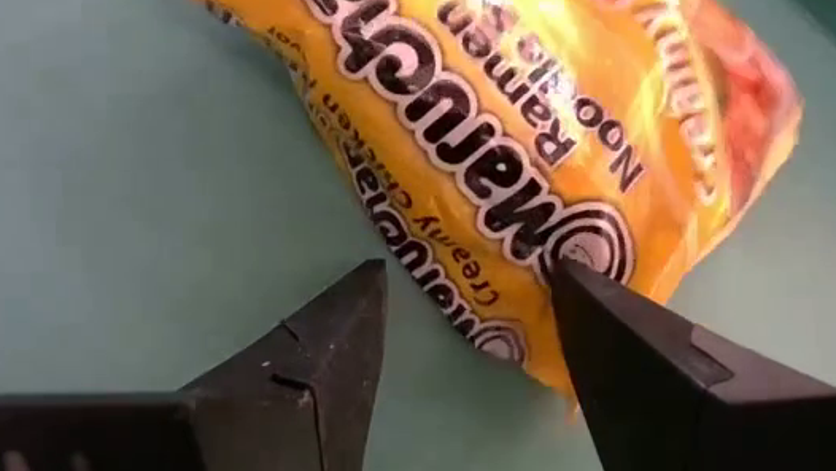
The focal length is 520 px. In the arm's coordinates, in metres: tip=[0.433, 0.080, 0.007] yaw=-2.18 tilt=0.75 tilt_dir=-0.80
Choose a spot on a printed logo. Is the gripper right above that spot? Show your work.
Printed logo: at (566, 241)
Spot straight below the gripper: (483, 290)
Gap right in the picture ≈ 0.014 m
Gap up in the picture ≈ 0.008 m
Picture right, in the arm's axes = (cos(yaw), sin(yaw)) = (cos(-2.18), sin(-2.18)) = (-0.572, -0.820)
Picture up, in the arm's axes = (-sin(yaw), cos(yaw)) = (0.820, -0.572)
Move = gap right × picture right + gap up × picture up = 0.014 × (-0.572, -0.820) + 0.008 × (0.820, -0.572) = (-0.001, -0.016) m
Goal = tip + move = (0.433, 0.080) + (-0.001, -0.016) = (0.432, 0.064) m
Length of the move = √((-0.001)² + (-0.016)²) = 0.016 m
Lined up (within 0.02 m)? 0.016 < 0.02, so yes
